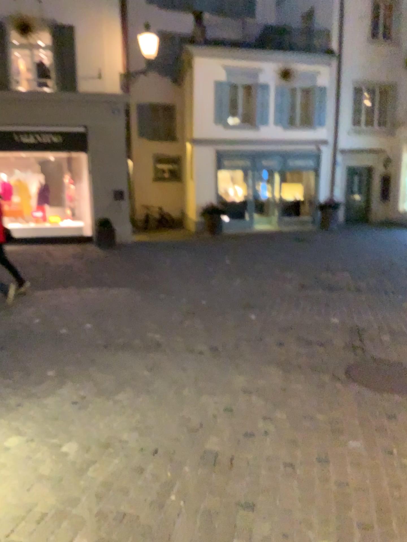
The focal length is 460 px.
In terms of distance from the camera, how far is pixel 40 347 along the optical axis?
4961 mm

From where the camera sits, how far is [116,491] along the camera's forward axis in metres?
2.53

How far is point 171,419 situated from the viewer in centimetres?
333

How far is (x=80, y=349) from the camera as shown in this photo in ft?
15.9

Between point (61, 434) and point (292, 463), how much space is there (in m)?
1.59

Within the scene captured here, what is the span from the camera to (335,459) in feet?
9.37

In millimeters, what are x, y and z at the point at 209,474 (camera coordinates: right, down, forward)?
(42, 1230, 2676)

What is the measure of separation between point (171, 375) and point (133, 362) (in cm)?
51

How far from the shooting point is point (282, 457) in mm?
2850

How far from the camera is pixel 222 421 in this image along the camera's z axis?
10.8 ft

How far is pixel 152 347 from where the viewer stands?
193 inches

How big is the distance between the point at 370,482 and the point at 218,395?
1391 mm

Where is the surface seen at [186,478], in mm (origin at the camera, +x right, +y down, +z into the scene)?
(-93, 1235, 2633)

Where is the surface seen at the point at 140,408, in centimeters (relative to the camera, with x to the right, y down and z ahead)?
(-48, 110, 350)

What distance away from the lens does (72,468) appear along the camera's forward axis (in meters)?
2.79
